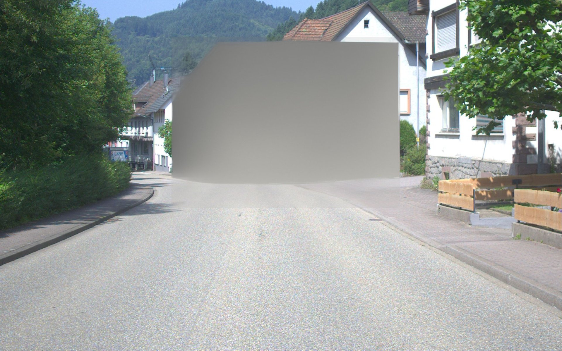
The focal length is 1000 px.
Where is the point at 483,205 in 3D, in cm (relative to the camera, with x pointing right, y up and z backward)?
(431, -70, -2114)

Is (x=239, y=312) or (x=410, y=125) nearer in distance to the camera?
(x=239, y=312)

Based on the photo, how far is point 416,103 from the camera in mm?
69419

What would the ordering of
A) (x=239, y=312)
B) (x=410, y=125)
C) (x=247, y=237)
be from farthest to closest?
1. (x=410, y=125)
2. (x=247, y=237)
3. (x=239, y=312)

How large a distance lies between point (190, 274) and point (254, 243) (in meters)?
4.54

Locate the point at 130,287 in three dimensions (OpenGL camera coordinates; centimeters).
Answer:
(-180, -140, -1217)

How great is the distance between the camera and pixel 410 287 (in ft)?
39.8

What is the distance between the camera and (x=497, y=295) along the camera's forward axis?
37.6 ft

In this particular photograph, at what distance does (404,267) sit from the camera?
14.3 metres

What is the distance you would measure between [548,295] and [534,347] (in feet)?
8.91

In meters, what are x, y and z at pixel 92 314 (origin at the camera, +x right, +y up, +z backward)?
(-1.88, -1.42, -10.08)

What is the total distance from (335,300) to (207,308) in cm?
161

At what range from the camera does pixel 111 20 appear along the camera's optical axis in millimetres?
61787

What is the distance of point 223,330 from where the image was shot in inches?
346

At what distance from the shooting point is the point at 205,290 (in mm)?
11516

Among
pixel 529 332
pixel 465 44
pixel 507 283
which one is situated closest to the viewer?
pixel 529 332

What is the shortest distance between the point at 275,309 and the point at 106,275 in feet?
13.4

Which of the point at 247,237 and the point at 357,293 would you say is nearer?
the point at 357,293

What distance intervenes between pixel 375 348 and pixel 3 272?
26.7ft

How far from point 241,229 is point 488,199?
7.19m

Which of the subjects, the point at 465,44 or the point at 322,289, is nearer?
the point at 322,289

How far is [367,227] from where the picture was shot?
888 inches

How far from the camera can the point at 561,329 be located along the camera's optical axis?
919 cm
